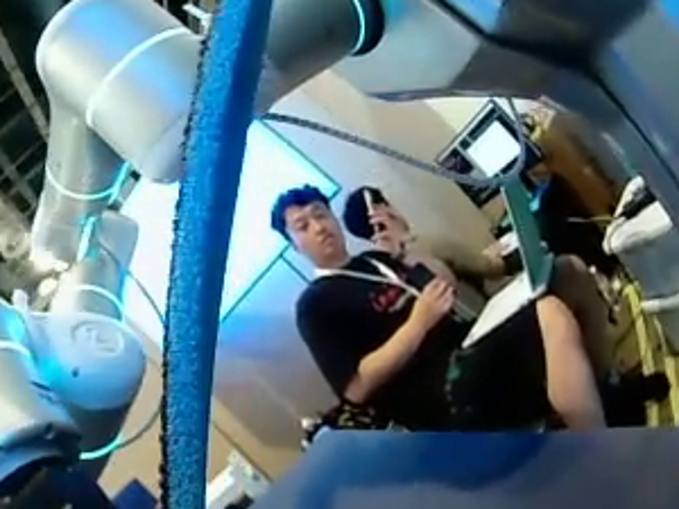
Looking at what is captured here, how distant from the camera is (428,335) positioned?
1336 mm

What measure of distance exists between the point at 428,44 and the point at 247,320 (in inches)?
67.74

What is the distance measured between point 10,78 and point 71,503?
5.491m

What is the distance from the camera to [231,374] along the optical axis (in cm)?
207.6

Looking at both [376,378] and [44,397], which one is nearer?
[44,397]

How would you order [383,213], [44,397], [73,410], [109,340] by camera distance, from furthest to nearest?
[383,213] > [109,340] > [73,410] > [44,397]

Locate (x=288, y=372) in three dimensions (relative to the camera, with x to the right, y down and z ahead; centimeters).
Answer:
(-21.8, 51.2, 204.0)

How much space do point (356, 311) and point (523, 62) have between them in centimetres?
101.5

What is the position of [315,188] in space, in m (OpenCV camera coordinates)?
(-0.069, -0.211, 1.546)

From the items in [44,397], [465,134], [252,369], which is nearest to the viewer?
[44,397]

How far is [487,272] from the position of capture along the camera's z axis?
1.840 meters

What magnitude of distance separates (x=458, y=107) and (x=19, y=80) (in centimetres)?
429.3

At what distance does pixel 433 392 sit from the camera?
4.113 ft

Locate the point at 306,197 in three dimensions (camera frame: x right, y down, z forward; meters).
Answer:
(-0.098, -0.180, 1.529)

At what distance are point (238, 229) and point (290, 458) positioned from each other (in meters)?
1.070

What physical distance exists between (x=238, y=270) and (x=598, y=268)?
67.45 inches

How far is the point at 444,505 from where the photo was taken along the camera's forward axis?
407mm

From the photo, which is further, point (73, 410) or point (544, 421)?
point (544, 421)

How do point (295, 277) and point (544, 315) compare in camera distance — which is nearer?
point (544, 315)

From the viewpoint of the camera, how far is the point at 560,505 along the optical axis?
0.953 ft

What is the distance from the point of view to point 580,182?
2392 mm

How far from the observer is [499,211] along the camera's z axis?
102.23 inches

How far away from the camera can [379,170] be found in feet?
8.316
